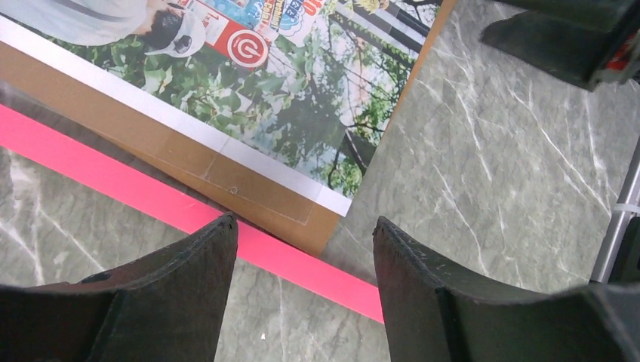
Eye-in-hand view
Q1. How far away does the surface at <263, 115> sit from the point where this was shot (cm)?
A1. 23.2

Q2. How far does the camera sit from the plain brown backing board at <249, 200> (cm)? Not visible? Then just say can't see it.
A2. 22.5

